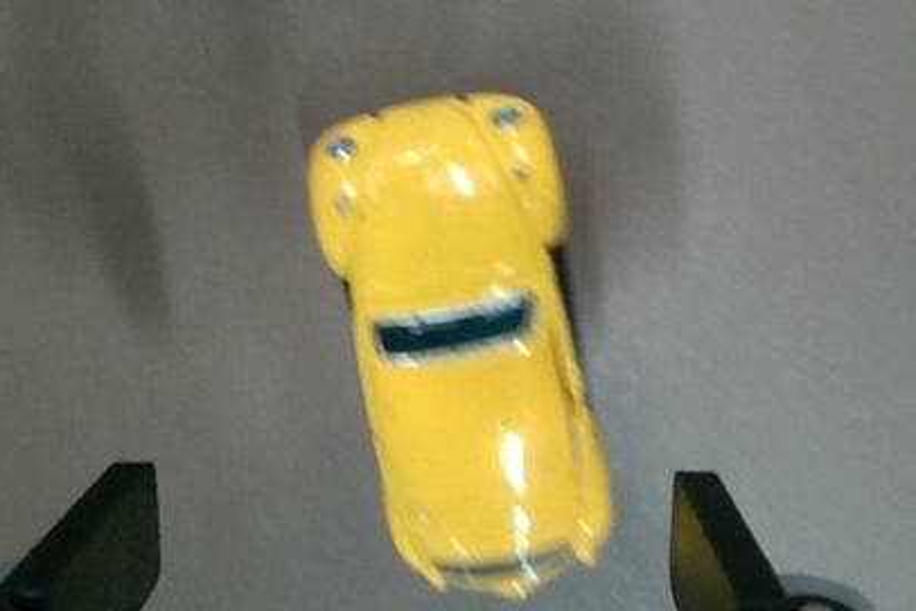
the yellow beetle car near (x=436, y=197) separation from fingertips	0.062m.
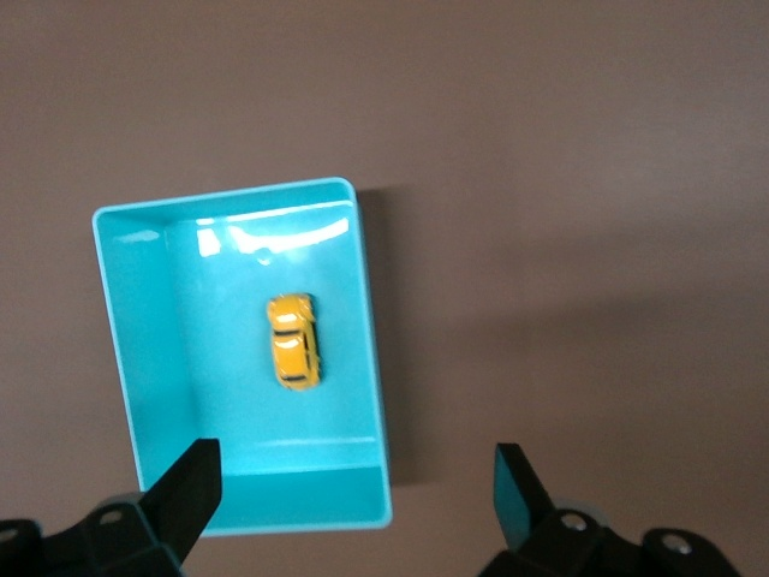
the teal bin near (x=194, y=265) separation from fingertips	0.420m.
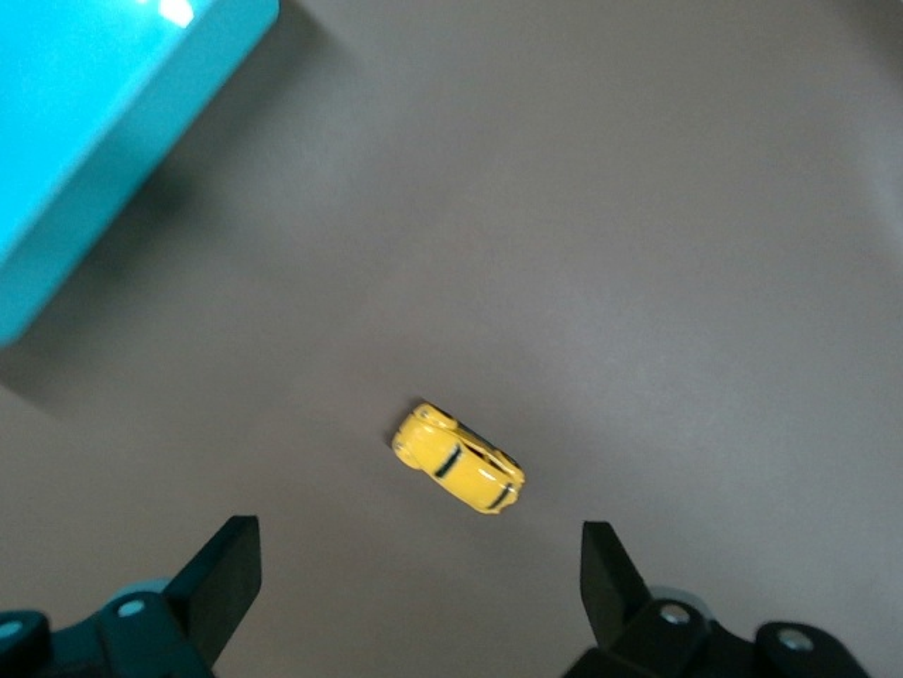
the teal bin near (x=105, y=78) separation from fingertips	0.370m.
